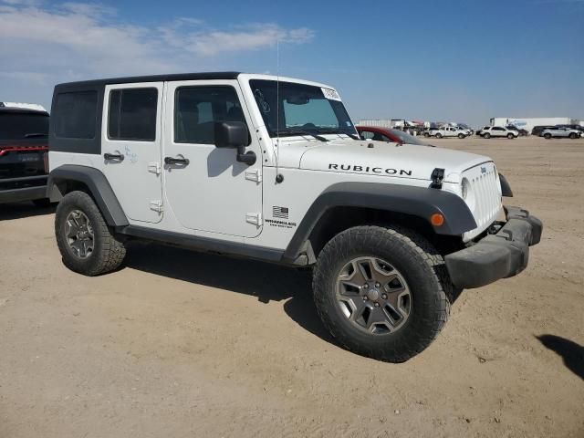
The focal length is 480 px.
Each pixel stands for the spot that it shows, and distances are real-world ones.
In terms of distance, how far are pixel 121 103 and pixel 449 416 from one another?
12.9ft

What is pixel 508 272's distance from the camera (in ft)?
10.1

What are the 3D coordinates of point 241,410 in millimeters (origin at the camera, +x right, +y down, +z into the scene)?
(-301, 1136, 2852)

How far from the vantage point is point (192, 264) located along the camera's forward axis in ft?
18.6

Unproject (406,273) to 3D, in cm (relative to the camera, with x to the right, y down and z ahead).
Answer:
(76, 36, 317)

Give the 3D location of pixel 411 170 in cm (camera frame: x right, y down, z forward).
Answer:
(81, -33, 323)

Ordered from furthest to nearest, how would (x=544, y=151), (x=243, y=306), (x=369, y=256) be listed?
(x=544, y=151)
(x=243, y=306)
(x=369, y=256)

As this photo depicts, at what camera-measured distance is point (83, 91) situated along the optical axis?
5070 mm

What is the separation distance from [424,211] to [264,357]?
1.55m

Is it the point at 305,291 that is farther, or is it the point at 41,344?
the point at 305,291

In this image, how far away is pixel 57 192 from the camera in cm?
538

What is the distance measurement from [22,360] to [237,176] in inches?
80.8

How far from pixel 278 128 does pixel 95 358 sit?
222 cm

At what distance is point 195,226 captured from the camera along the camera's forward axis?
4.25m

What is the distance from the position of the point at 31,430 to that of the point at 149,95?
9.68 feet

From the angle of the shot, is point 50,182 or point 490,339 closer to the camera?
point 490,339

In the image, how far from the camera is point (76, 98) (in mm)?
5172

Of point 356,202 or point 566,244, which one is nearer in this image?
point 356,202

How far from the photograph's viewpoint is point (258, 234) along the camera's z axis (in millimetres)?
3889

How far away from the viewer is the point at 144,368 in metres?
3.31

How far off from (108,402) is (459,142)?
4201cm

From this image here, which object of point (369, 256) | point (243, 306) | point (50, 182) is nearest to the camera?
point (369, 256)

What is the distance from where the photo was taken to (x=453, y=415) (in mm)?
2791
